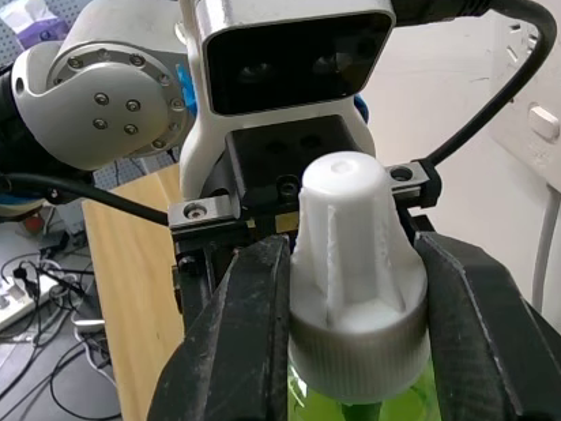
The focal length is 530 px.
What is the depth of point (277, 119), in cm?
14.9
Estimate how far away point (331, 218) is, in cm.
8.3
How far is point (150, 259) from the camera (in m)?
0.575
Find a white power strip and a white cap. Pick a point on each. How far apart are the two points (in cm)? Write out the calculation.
White power strip: at (14, 303), depth ≈ 136.1 cm
White cap: at (358, 278), depth ≈ 8.5 cm
Difference in the image plane ≈ 81.1 cm
Depth difference = 136.1 - 8.5 = 127.6 cm
Distance = √(difference in the image plane² + depth difference²) = √(81.1² + 127.6²) = 151.2 cm
